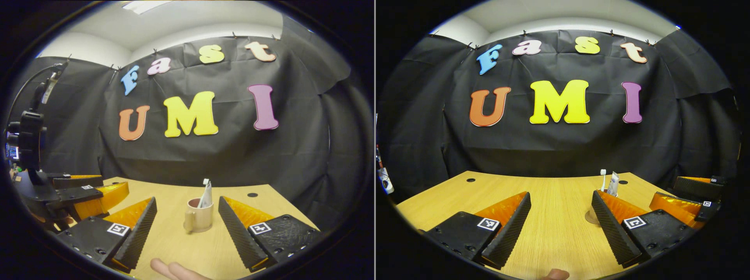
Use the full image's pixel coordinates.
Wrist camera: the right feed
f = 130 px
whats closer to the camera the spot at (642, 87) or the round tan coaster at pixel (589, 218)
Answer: That's the round tan coaster at pixel (589, 218).
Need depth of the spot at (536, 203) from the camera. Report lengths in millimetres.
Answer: I'd estimate 408 millimetres.
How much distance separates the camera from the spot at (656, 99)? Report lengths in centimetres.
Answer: Somewhere near 63.9 centimetres.
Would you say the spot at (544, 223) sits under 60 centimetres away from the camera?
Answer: Yes
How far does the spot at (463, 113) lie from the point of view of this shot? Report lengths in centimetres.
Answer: 59.6 centimetres.
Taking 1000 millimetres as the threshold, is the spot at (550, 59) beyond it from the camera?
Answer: No
